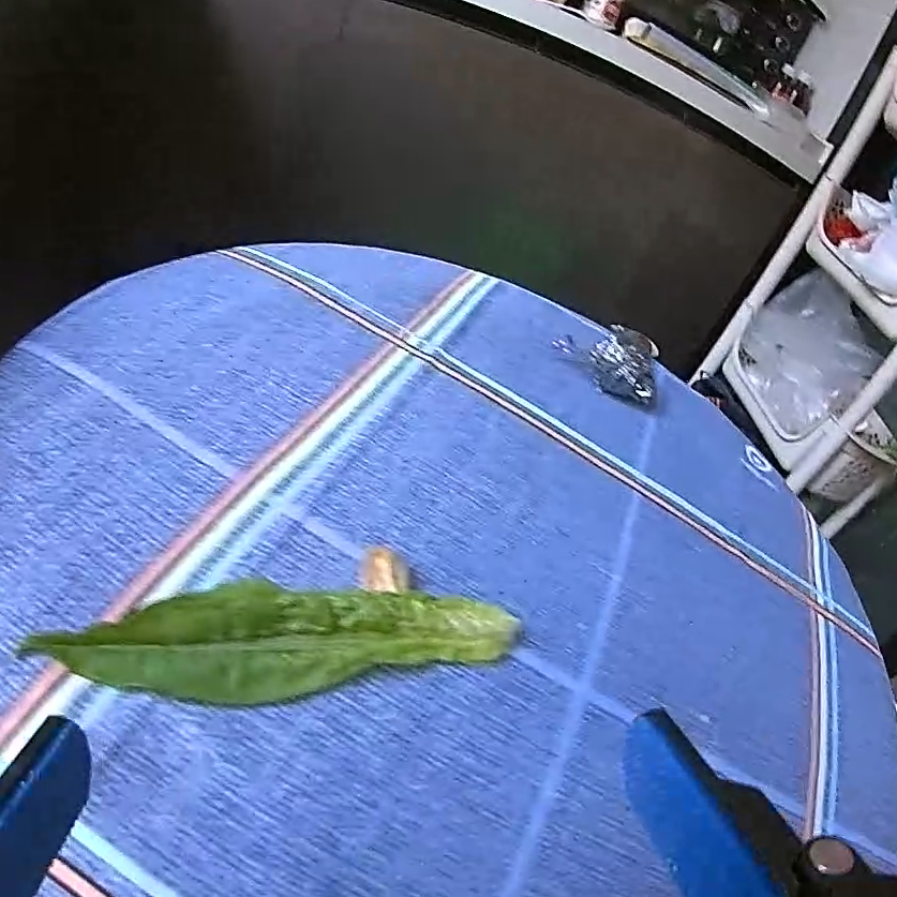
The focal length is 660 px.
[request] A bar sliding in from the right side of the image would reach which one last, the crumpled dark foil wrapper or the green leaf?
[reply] The green leaf.
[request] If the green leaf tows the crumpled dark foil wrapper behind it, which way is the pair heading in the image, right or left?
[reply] Left.
